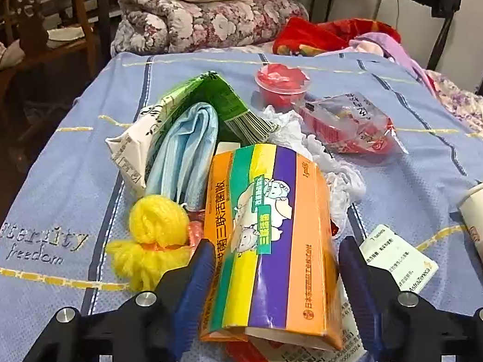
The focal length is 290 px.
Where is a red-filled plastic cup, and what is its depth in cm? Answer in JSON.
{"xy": [281, 84], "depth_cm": 26.7}
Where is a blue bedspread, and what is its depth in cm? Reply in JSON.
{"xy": [73, 203], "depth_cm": 16.3}
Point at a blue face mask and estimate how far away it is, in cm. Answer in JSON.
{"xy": [178, 176], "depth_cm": 14.7}
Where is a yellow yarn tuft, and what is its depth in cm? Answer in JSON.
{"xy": [157, 220], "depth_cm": 11.9}
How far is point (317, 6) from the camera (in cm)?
149.2
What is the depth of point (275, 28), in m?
1.077
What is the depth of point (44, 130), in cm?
94.0
